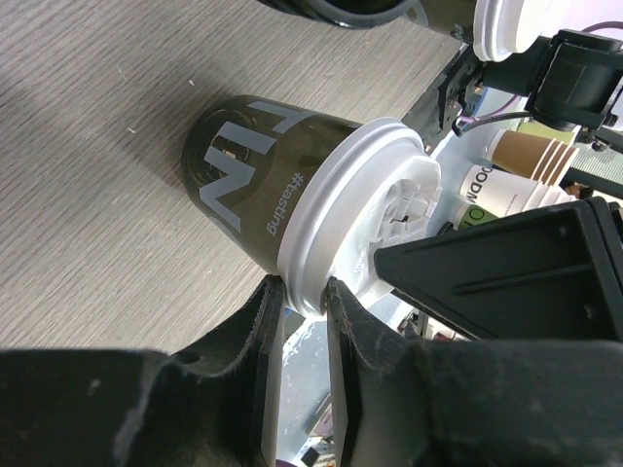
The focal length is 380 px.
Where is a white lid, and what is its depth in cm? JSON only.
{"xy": [380, 179], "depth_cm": 12.4}
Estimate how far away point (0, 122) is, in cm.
12.3
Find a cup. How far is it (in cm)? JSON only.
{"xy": [310, 189], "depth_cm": 12.2}
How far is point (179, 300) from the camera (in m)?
0.234
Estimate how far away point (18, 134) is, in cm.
12.8
